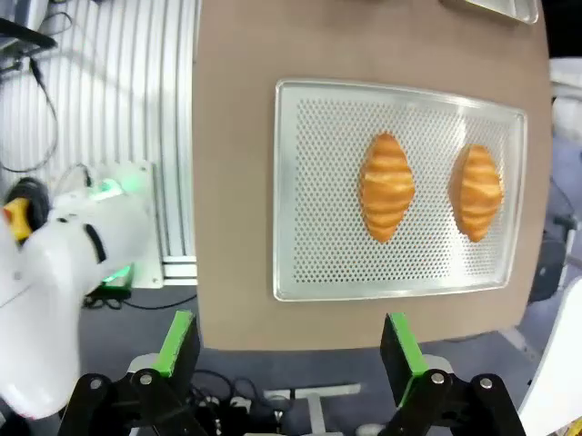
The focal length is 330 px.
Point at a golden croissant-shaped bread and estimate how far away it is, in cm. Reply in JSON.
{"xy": [386, 183], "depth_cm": 40.2}
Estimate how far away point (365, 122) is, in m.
0.43
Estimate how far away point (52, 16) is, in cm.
46.3
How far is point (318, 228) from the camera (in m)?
0.46
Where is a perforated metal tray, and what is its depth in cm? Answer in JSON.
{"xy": [328, 122], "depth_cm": 42.5}
